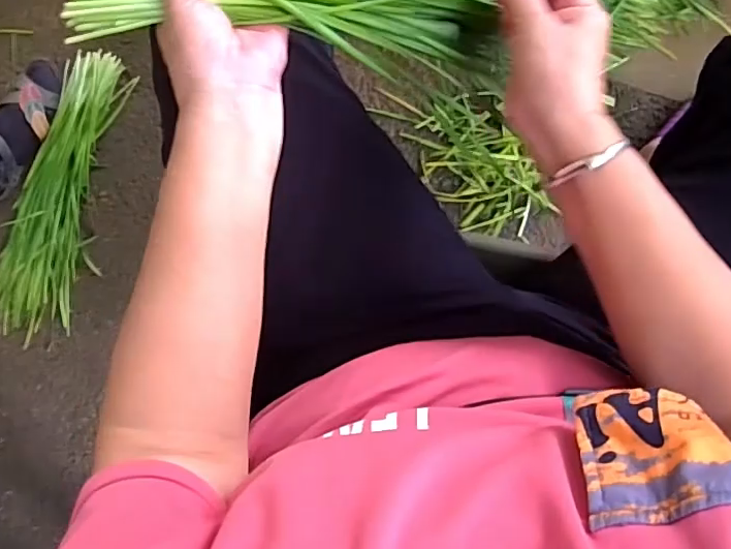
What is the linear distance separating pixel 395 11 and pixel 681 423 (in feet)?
0.905

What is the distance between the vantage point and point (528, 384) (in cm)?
32.9

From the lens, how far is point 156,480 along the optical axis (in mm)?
269

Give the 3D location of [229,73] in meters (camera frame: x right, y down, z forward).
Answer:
(-0.072, -0.108, 0.326)

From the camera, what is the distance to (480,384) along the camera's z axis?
33.5 centimetres

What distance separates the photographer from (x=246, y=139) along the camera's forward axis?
1.087ft

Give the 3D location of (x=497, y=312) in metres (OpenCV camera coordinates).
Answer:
(0.084, 0.024, 0.398)

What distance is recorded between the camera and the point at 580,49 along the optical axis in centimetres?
31.2

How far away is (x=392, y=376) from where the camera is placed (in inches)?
13.97

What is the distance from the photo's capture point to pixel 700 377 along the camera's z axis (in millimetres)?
293

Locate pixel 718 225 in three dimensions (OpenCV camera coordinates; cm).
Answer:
(24.3, -3.3, 38.7)

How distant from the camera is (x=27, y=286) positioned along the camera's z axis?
2.887 ft

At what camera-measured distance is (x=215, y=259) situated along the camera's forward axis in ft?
1.061
